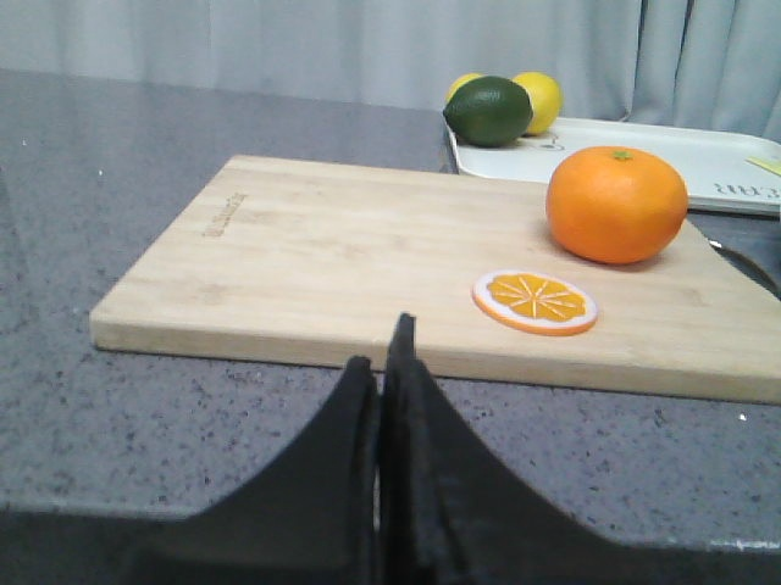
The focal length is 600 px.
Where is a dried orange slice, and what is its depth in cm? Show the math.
Position in the image: (530, 301)
Edge pixels: (474, 287), (596, 318)
Apparent size = √((596 - 474)² + (318 - 287)²) = 126 px
Physical size ≈ 5.7 cm
Depth = focal length × physical size / apparent size = 600 × 5.7 / 126 = 27.1 cm
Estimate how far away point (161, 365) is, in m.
0.250
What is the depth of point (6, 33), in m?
0.750
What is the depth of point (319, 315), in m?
0.266
